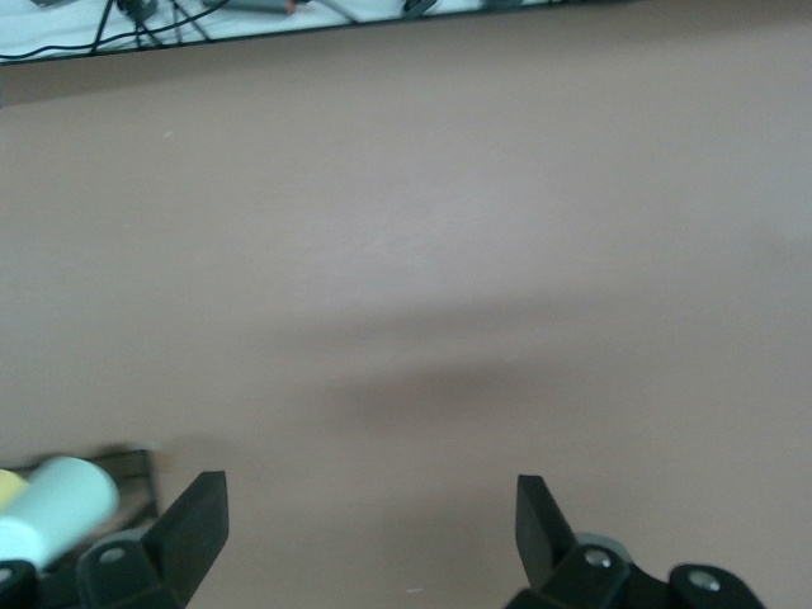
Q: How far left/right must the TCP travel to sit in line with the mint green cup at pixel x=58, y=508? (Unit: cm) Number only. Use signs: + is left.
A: 30.0
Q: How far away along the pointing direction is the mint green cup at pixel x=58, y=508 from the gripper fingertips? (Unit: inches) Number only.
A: 10.2
